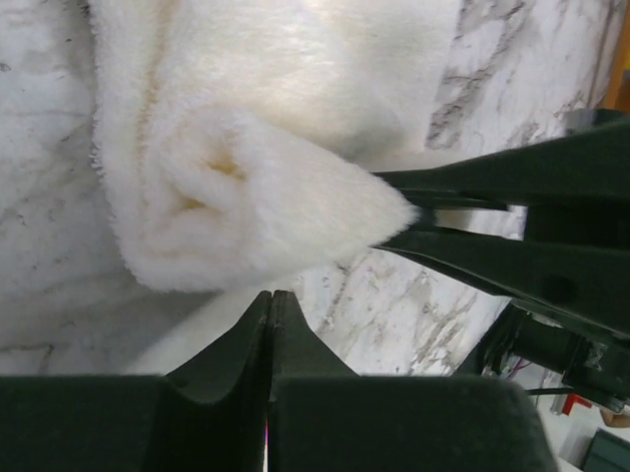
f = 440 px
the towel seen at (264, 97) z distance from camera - 12.1 centimeters.
